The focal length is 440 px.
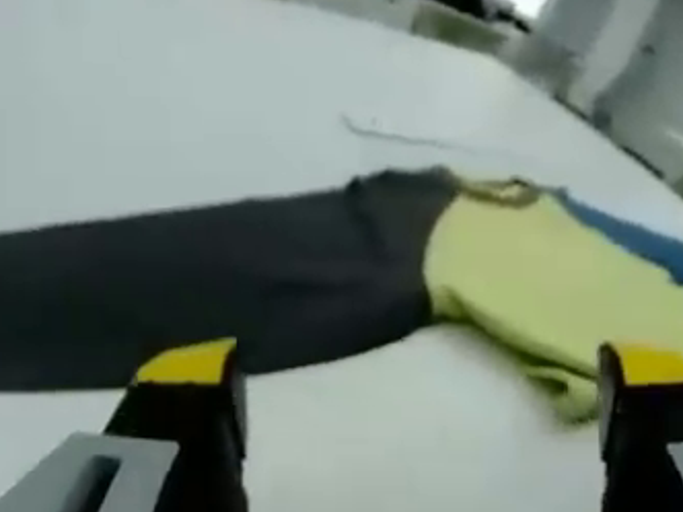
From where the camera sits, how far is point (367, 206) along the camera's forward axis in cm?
33.0

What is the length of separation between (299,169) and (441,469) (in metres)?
0.246

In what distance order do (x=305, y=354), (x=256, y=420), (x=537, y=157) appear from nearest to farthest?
(x=256, y=420) < (x=305, y=354) < (x=537, y=157)

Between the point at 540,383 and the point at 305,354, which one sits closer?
the point at 305,354

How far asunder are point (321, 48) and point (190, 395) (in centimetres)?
64.6

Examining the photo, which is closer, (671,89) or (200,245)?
(200,245)

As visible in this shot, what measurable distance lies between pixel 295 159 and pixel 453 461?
0.258 metres

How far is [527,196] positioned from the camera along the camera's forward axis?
421 mm

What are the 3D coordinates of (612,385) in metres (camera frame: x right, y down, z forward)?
(0.061, 0.034, 0.087)

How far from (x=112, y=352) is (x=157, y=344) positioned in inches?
0.90

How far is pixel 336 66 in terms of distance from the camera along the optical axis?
578mm

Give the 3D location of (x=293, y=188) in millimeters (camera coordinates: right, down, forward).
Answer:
(-36, -49, 321)

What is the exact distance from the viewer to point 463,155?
477 mm

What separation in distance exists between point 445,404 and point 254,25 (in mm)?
625

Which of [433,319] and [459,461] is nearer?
[459,461]

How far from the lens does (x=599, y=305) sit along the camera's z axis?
0.308m

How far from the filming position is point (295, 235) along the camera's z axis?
282mm

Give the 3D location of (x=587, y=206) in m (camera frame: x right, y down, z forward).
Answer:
(0.302, -0.052, 0.478)

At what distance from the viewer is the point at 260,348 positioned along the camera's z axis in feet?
0.686

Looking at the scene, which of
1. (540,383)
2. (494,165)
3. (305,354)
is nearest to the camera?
(305,354)

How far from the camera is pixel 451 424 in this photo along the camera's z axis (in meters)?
0.207

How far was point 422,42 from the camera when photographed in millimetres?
975

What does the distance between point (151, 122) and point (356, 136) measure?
0.662 feet
